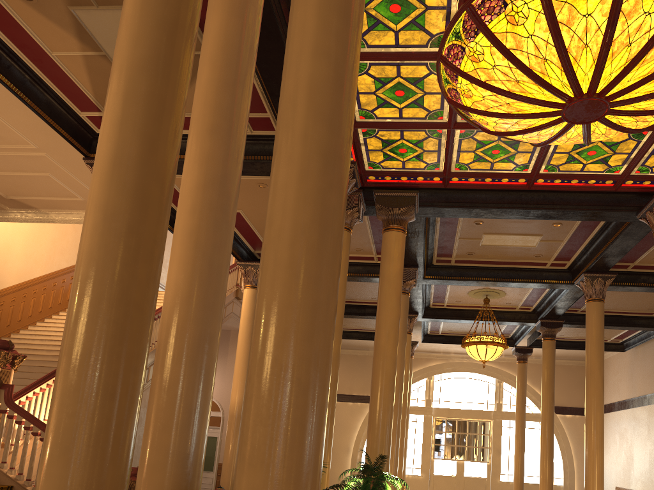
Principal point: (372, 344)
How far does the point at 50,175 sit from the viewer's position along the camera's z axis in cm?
930

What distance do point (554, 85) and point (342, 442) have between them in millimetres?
20016

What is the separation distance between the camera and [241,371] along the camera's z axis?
37.8 feet

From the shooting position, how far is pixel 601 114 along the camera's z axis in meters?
5.51

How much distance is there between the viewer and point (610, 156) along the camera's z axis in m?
7.40

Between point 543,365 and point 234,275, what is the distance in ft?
30.4

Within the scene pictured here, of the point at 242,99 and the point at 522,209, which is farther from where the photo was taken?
the point at 522,209

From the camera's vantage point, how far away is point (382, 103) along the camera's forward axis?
6581mm

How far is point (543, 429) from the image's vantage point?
14769 millimetres

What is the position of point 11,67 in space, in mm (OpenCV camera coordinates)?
(-4075, -3102, 6237)

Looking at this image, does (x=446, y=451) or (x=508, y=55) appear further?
(x=446, y=451)

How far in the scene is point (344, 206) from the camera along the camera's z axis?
2.44m

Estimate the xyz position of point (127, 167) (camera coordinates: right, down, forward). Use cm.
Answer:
(-107, -77, 241)

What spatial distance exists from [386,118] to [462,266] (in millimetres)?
5668

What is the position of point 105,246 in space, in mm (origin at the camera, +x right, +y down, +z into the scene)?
(-1127, -411, 2344)

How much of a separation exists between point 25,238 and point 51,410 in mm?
13212

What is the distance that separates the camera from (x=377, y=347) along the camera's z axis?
793cm

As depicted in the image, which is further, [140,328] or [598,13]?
[598,13]

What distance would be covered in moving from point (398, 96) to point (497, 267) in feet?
20.5

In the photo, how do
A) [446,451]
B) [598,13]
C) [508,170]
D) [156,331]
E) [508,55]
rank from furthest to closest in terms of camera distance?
1. [446,451]
2. [156,331]
3. [508,170]
4. [508,55]
5. [598,13]

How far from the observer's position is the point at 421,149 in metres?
7.53

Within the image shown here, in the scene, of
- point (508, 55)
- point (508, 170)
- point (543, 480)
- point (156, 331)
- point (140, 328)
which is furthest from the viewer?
point (543, 480)

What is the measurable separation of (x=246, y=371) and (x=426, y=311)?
6259 mm
